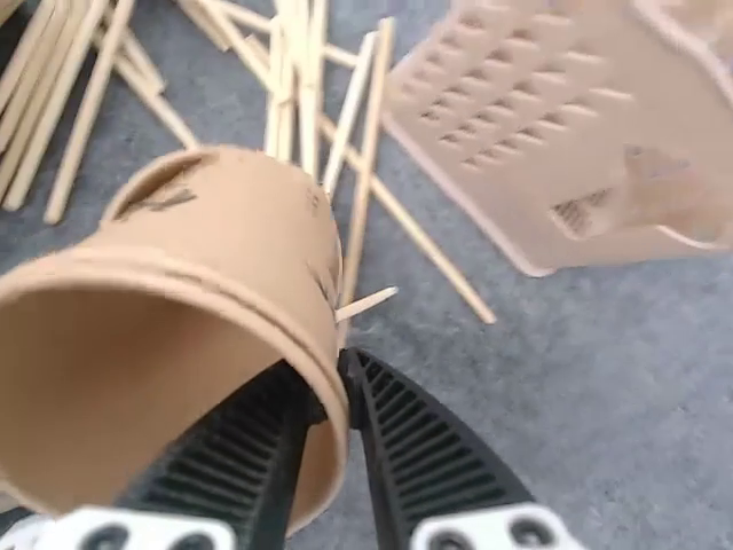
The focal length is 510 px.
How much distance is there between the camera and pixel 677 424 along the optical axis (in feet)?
1.065

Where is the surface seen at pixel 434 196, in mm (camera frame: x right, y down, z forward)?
(31, -44, 284)

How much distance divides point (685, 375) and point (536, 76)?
241 mm

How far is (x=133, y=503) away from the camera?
7.9 cm

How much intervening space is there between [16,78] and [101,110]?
1.32 inches

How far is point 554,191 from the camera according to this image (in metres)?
0.228

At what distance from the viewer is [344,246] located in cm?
26.4

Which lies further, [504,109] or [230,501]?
[504,109]

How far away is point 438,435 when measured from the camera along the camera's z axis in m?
0.099

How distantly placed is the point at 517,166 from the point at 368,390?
0.154 m

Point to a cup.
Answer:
(196, 287)

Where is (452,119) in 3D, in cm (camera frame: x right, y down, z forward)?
(3.4, -7.2, 23.8)

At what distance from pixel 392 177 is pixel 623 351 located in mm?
177

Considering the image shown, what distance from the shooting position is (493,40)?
187 millimetres

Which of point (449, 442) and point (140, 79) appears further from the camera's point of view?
point (140, 79)

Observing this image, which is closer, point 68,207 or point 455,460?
point 455,460

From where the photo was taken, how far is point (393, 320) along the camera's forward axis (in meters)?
0.270

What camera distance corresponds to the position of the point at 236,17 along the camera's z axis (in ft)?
0.826
